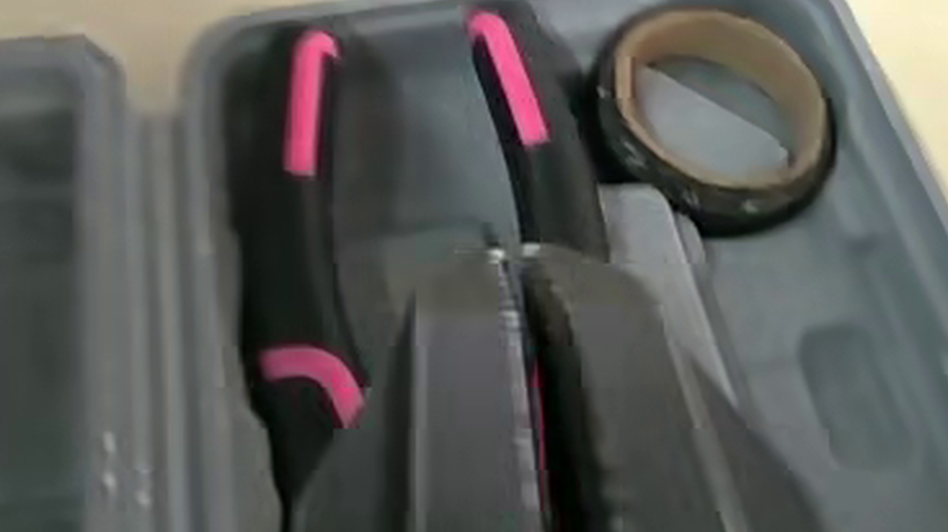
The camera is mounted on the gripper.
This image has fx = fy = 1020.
is the tape roll at column 729, row 207 over 20 millimeters wide
Reply YES or NO.
YES
what is distance of the tape roll at column 729, row 207 to the camera
A rough figure will do. Reply in plain English.
Roughly 160 millimeters.
